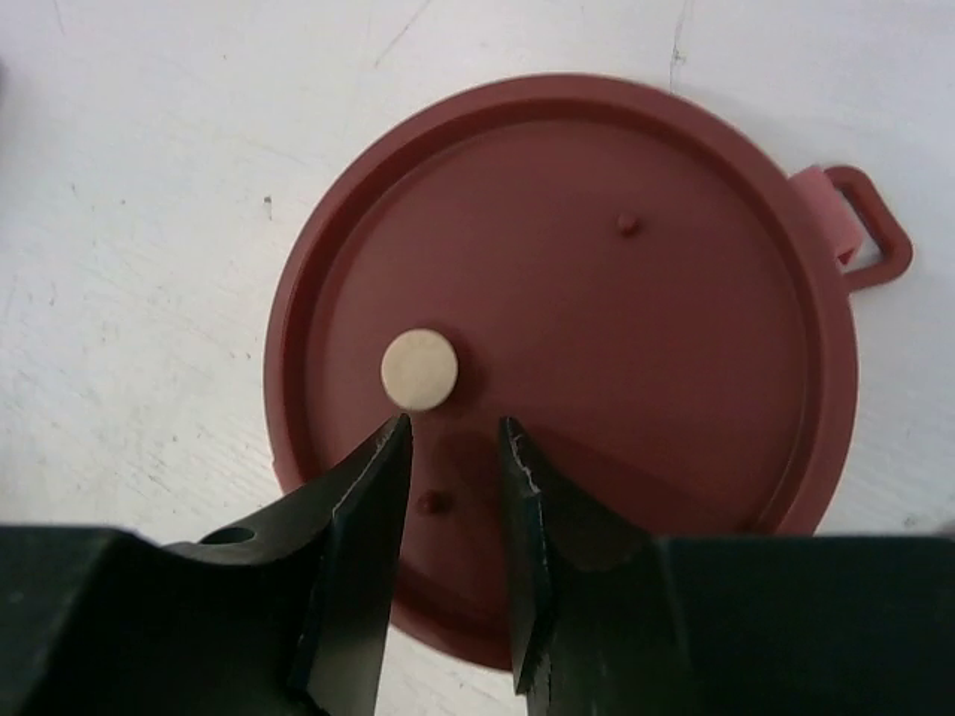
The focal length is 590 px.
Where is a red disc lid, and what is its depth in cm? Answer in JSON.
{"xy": [628, 279], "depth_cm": 14.5}
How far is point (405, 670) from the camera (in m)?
0.223
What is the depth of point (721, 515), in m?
0.136
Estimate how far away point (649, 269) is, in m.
0.143
